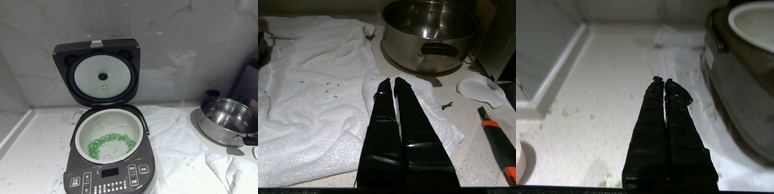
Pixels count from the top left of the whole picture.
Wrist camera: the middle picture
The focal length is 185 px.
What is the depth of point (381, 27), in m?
0.647
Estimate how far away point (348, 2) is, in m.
0.650
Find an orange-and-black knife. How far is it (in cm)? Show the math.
Location: (505, 151)
Opposite edges: (494, 157), (513, 145)
Span in pixels = √((513 − 494)² + (157 − 145)²) = 22 px
Real span ≈ 3.9 cm
Depth = focal length × real span ÷ span in pixels = 185 × 3.9 ÷ 22 = 32.8 cm
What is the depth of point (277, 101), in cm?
39.5
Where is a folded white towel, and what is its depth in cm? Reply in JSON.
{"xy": [425, 102], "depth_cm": 33.7}
